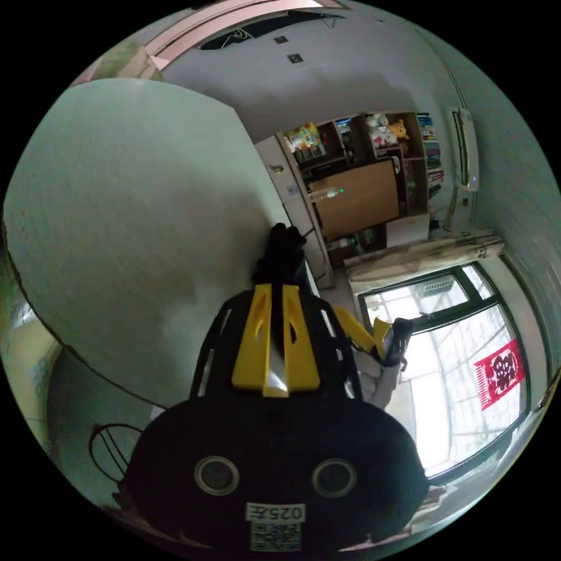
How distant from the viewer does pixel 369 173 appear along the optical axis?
1.158m

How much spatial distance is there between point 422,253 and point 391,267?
1.412 ft

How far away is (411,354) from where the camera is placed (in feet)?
4.217

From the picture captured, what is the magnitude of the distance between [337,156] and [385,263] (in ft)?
3.738

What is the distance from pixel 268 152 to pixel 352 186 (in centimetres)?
79.2

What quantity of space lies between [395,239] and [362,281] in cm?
73.4

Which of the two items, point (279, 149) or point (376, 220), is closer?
point (279, 149)

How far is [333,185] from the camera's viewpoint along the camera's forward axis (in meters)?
1.250

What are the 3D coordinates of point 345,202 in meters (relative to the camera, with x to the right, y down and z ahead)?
(0.573, -0.777, 1.349)

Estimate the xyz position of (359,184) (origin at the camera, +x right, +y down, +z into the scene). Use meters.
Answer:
(0.687, -0.918, 1.231)

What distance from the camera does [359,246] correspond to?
1636mm

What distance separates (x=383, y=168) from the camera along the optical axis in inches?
43.61

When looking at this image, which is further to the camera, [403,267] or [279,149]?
[403,267]

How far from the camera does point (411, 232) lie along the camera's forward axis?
1.474m

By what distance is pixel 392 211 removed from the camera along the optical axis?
138.4cm

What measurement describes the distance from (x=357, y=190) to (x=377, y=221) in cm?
42.4

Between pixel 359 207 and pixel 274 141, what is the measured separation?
0.981m

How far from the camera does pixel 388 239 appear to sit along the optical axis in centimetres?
159.9

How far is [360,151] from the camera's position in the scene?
1.169m

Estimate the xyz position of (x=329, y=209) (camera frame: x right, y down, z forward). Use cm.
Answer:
(42.2, -71.4, 140.3)
